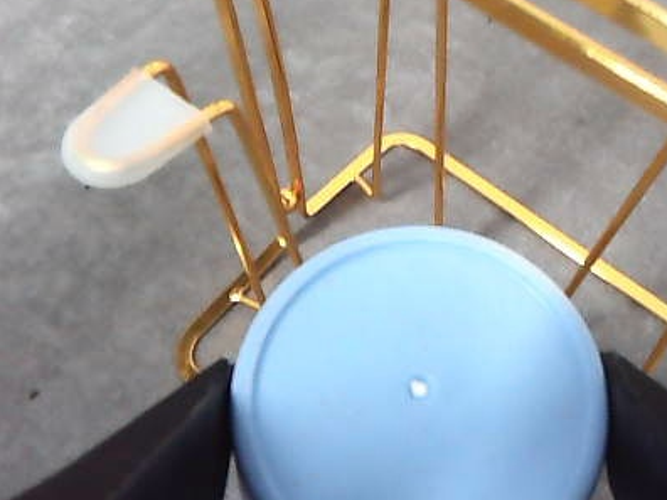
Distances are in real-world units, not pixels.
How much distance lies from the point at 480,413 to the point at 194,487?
0.133 ft

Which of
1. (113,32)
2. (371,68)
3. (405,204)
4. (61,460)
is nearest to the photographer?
(61,460)

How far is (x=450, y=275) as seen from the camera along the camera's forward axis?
0.403ft

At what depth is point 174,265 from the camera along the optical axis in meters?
0.29

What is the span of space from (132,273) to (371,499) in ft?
0.68

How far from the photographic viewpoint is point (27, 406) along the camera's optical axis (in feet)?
0.90

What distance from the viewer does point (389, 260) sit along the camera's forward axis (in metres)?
0.12

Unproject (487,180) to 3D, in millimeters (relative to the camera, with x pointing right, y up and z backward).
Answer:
(61, 28, -298)

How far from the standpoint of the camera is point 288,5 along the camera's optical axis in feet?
1.15

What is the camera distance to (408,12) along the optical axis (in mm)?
343

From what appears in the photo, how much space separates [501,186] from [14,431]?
0.19m

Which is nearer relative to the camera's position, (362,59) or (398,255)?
(398,255)

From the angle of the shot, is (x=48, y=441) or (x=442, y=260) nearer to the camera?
(x=442, y=260)

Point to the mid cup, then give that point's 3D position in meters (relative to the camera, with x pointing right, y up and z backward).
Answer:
[418, 416], at (0.012, -0.024, -0.110)

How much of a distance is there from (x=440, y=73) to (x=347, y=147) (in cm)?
11.6

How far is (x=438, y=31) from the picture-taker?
0.612 ft

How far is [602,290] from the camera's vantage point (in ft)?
0.89

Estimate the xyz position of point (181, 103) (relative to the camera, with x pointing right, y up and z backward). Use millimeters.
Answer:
(-29, 28, -146)
